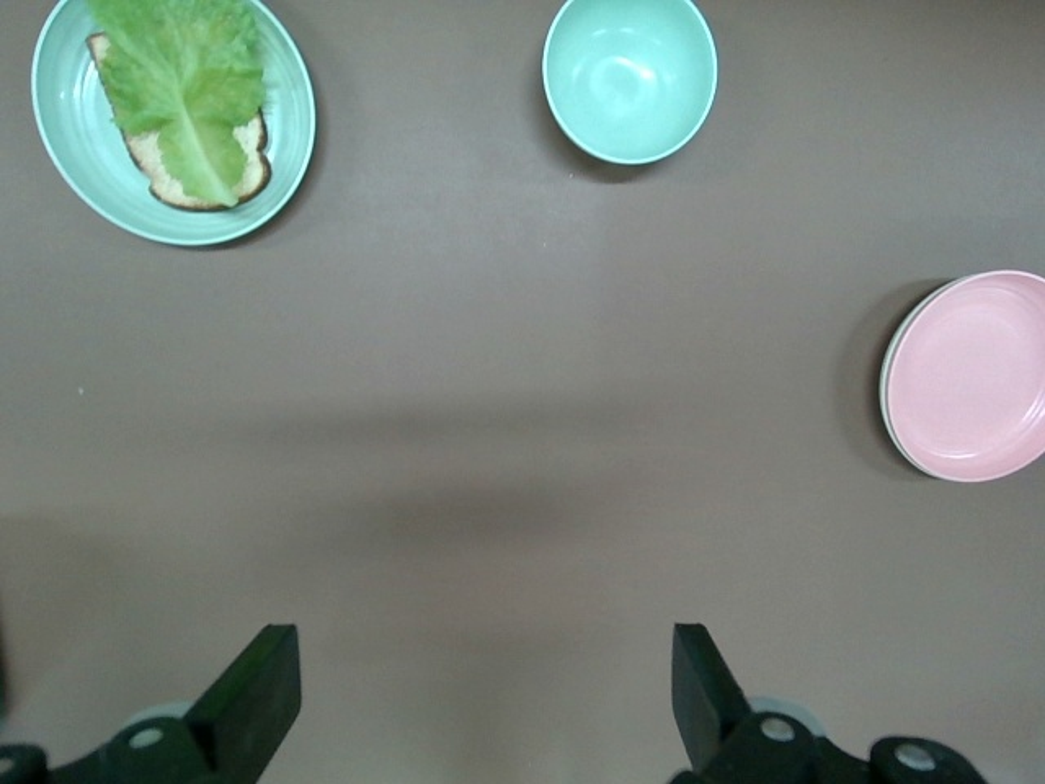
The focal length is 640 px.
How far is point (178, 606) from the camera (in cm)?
56.4
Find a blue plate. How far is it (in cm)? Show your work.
Location: (629, 66)
Endpoints: (544, 82), (715, 82)
Span in the image = 715 - 544 = 171 px
True span: about 13.1 cm
Depth = focal length * true span / span in the image = 640 * 13.1 / 171 = 49.0 cm
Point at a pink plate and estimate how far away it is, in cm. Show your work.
Location: (964, 374)
Endpoints: (962, 278), (962, 481)
Span in the image = 481 - 278 = 203 px
True span: about 19.6 cm
Depth = focal length * true span / span in the image = 640 * 19.6 / 203 = 61.8 cm
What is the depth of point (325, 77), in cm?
50.0
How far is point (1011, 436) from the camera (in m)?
0.620
